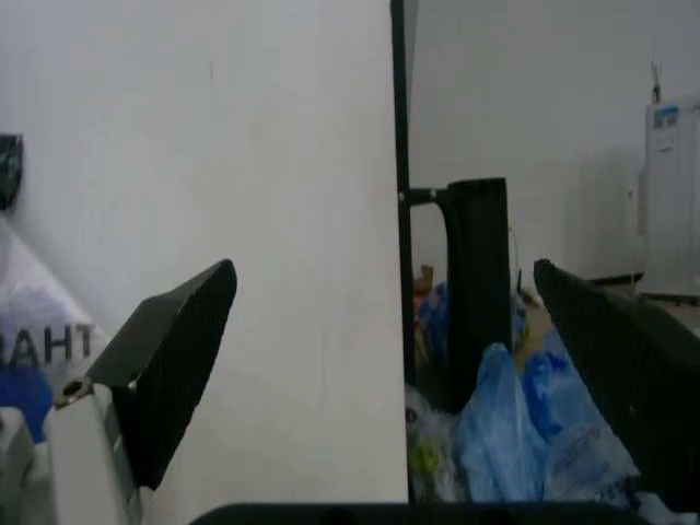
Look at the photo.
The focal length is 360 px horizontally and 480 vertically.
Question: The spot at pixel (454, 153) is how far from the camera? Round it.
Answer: 100 in

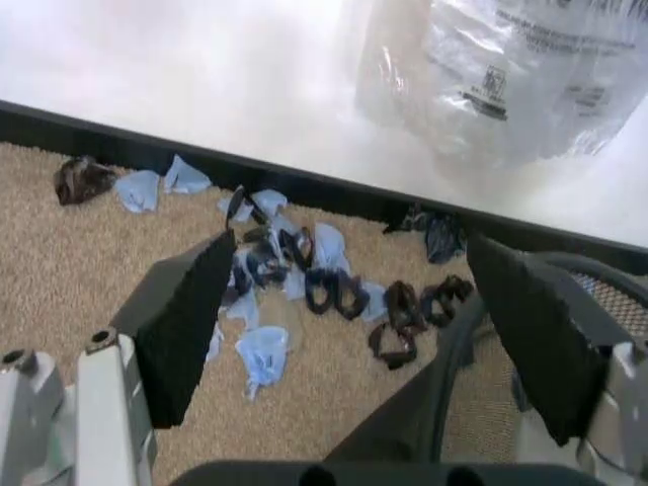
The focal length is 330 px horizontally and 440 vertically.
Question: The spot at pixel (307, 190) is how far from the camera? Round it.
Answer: 19 in

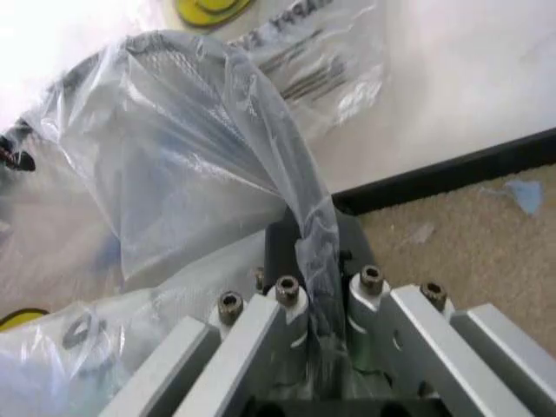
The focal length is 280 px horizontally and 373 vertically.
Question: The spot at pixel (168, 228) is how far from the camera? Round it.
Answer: 7 in

